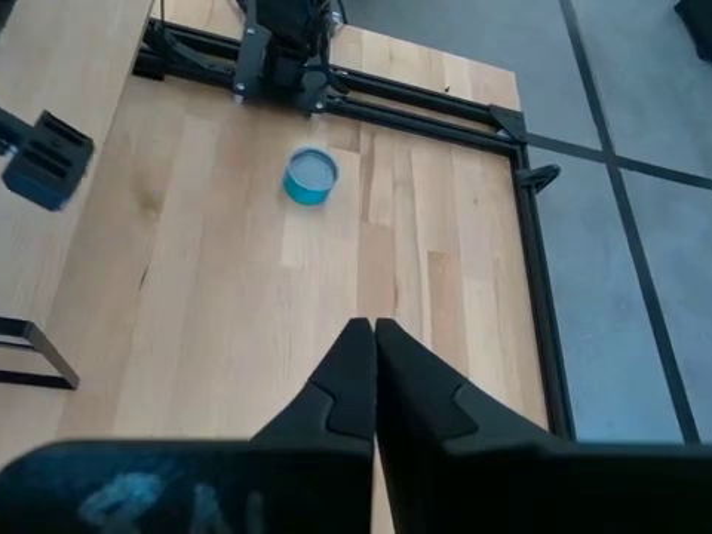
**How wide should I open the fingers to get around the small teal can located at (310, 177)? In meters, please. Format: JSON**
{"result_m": 0.058}

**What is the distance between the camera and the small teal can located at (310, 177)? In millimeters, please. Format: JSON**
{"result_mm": 585}

